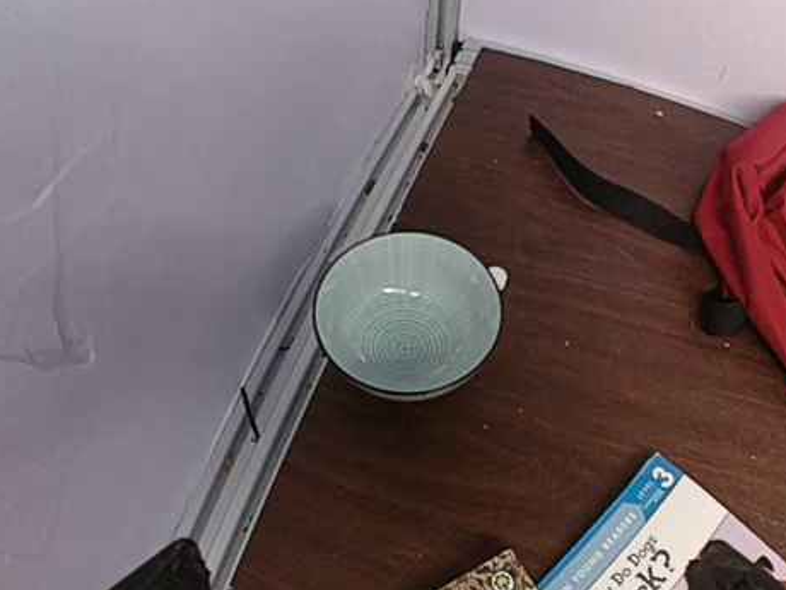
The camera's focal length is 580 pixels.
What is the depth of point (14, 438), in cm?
19.1
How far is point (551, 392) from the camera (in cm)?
37.8
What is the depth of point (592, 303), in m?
0.419
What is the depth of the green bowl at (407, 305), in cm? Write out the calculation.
True size ≈ 11.1 cm
Opposite edges: (328, 268), (483, 358)
Apparent size = √((483 − 328)² + (358 − 268)²) = 179 px
Depth = focal length × true size ÷ apparent size = 580 × 11.1 ÷ 179 = 36.0 cm
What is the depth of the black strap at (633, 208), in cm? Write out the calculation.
True size ≈ 16.5 cm
Opposite edges: (540, 144), (695, 251)
Apparent size = √((695 − 540)² + (251 − 144)²) = 188 px
Depth = focal length × true size ÷ apparent size = 580 × 16.5 ÷ 188 = 50.9 cm
